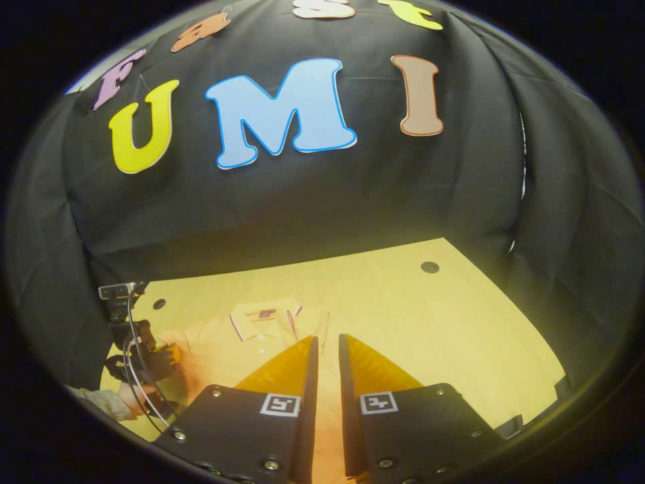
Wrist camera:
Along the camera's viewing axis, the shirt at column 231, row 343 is 38 cm out.
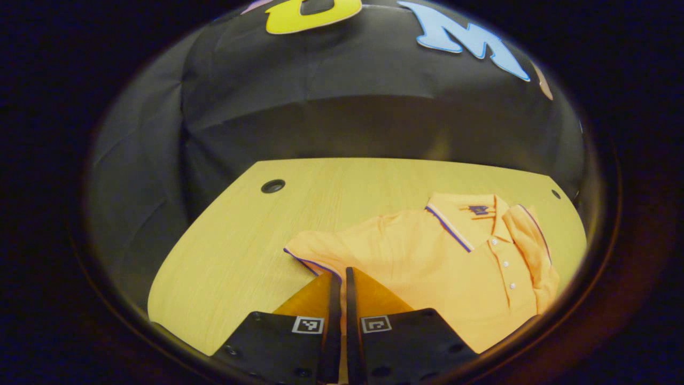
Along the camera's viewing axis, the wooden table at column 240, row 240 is 22 cm out.
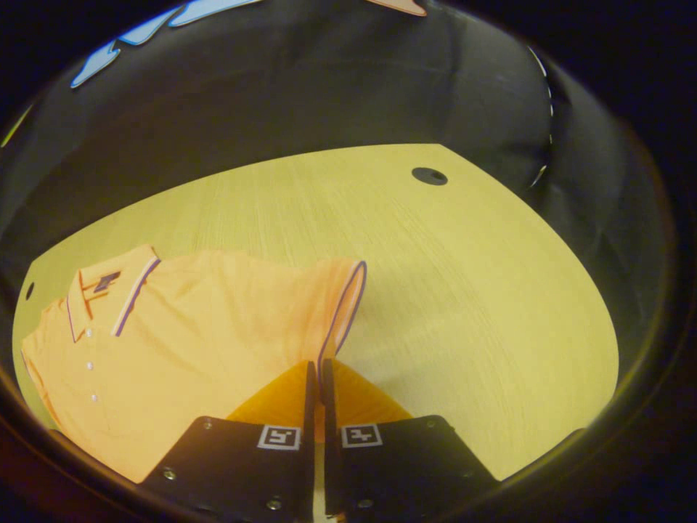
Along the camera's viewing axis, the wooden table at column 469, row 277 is 19 cm out.
